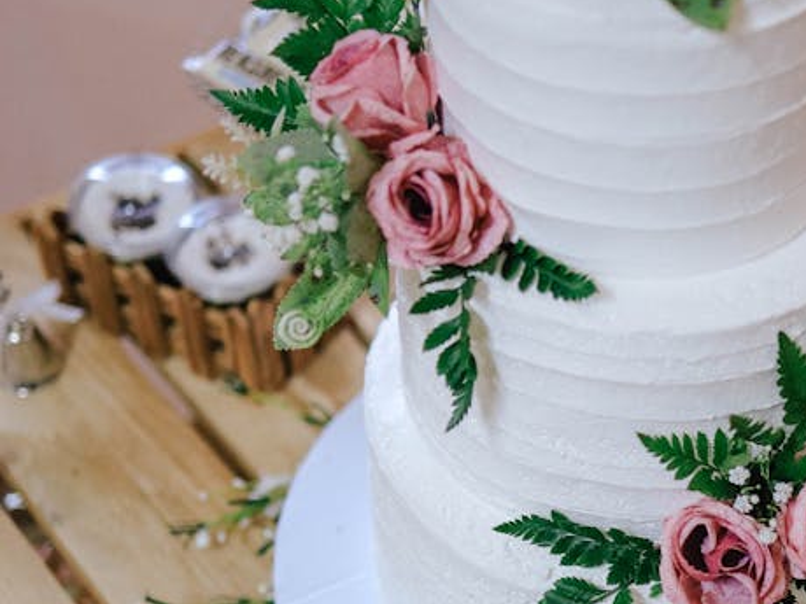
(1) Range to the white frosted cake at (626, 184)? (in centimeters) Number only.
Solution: 112.9
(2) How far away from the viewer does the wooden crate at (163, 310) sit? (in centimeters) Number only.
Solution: 156.2
